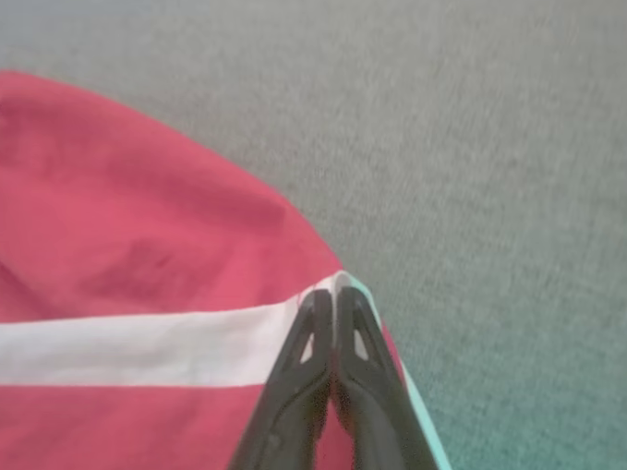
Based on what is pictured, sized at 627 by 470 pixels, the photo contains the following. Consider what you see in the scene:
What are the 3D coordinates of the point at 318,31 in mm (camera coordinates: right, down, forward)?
(2, -93, 215)

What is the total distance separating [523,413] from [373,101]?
4.89 inches

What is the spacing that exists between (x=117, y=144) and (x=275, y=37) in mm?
100

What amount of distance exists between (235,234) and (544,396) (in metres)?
0.101

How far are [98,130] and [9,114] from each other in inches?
1.49

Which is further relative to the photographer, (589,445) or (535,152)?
(535,152)

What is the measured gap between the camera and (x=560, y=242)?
0.134m

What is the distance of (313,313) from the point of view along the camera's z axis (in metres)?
0.095

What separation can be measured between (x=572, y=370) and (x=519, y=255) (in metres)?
0.036

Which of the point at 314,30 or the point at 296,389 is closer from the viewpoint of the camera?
the point at 296,389

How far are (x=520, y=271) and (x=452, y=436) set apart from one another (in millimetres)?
52

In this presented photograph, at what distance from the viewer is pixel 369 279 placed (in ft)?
0.468

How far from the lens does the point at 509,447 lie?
0.111 meters

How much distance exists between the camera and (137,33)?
0.812ft

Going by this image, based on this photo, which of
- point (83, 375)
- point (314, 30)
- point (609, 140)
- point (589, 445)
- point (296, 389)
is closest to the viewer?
point (296, 389)

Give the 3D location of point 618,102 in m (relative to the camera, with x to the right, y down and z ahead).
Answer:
(0.107, -0.047, 0.158)

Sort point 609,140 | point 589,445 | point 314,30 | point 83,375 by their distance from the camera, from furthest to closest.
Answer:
point 314,30 > point 609,140 > point 83,375 > point 589,445

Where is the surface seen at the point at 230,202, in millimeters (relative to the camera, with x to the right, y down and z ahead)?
(-26, -10, 146)

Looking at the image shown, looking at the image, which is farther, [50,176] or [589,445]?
[50,176]

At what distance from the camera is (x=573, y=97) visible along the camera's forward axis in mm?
162

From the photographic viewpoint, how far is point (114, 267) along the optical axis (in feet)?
0.455

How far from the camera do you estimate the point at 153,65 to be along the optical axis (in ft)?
0.748

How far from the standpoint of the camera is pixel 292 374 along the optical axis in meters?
0.079
